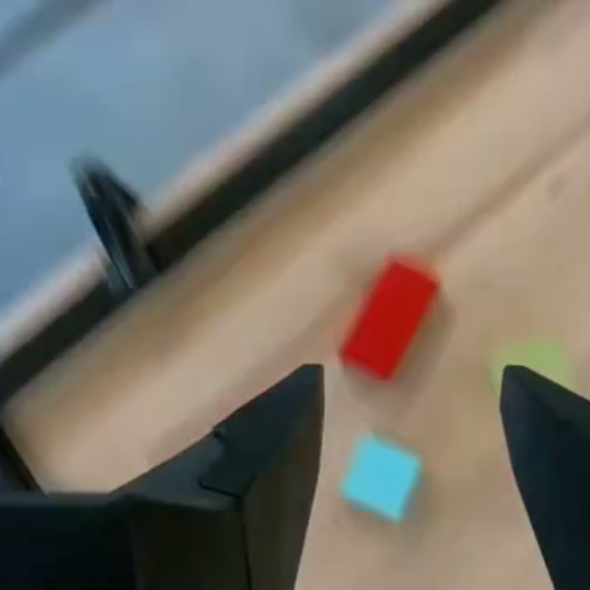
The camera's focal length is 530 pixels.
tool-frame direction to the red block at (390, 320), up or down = down
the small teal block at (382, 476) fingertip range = 15cm
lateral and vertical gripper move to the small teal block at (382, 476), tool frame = left: 1cm / down: 10cm
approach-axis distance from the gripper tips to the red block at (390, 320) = 15cm
